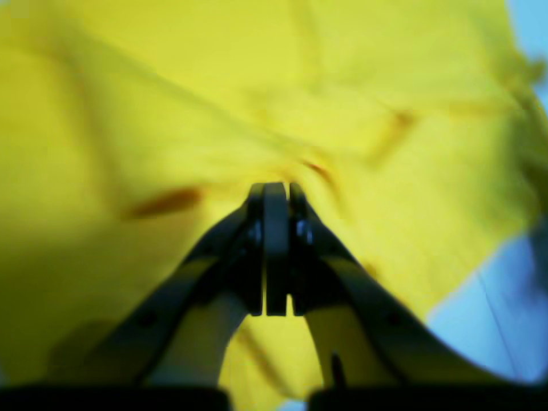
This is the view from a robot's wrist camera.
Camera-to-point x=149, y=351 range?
5.4 cm.
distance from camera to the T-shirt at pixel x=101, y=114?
15.9 cm.
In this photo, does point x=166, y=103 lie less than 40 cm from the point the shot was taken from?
Yes.
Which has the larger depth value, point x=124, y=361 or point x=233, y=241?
Point x=233, y=241.
